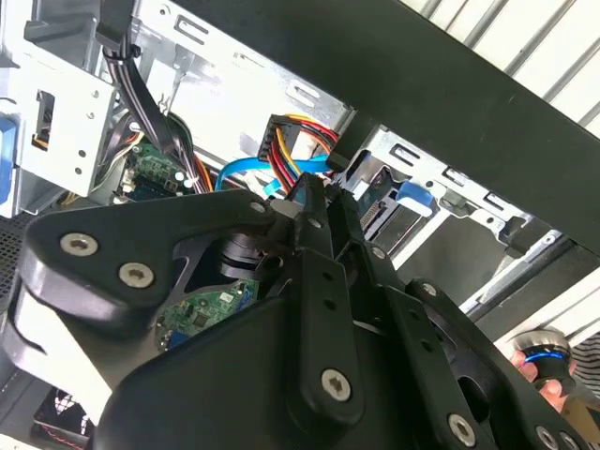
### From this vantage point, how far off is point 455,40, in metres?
The camera is 0.119 metres from point 455,40.

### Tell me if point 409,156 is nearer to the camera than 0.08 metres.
No.

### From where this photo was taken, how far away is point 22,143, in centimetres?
The camera is 16.6 centimetres from point 22,143.

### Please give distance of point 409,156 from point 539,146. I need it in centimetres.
Roughly 4.7 centimetres.

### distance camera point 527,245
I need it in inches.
The camera is 6.5 inches from point 527,245.

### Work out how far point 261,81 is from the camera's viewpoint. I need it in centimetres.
Somewhere near 13.5 centimetres.

